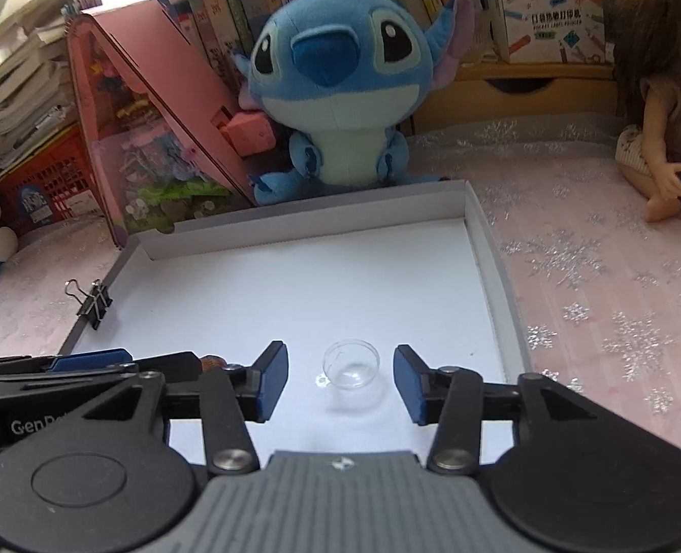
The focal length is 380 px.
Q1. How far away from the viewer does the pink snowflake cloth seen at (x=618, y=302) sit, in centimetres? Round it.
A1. roughly 19 cm

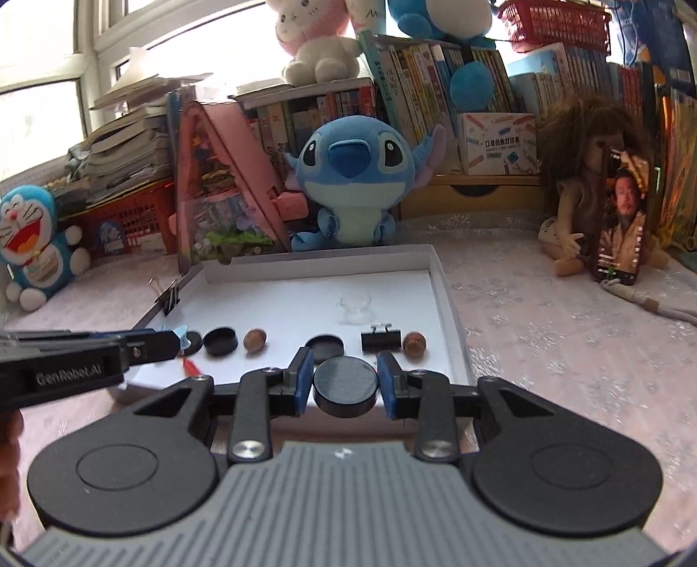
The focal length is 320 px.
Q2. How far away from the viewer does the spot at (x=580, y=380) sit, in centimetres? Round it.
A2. roughly 19 cm

